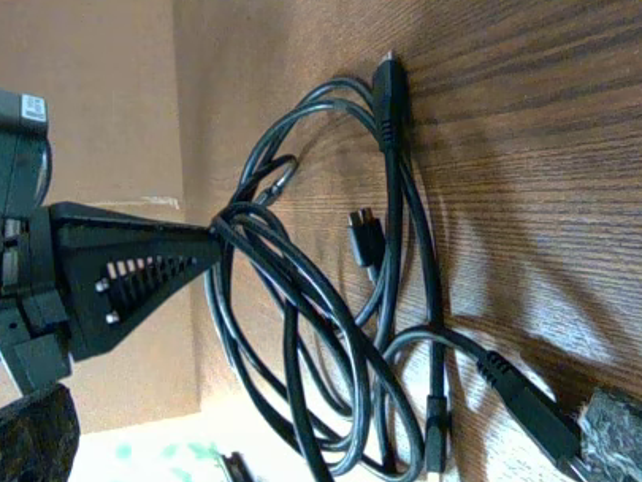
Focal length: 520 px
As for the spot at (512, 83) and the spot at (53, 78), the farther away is the spot at (53, 78).
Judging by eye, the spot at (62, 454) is 9 centimeters from the camera.
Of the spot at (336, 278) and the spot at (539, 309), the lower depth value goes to the spot at (539, 309).
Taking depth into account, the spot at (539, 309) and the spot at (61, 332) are 21 centimeters apart.
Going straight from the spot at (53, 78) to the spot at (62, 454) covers 94 centimeters.
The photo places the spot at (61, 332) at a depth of 24 centimeters.
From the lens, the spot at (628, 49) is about 12 centimeters away.
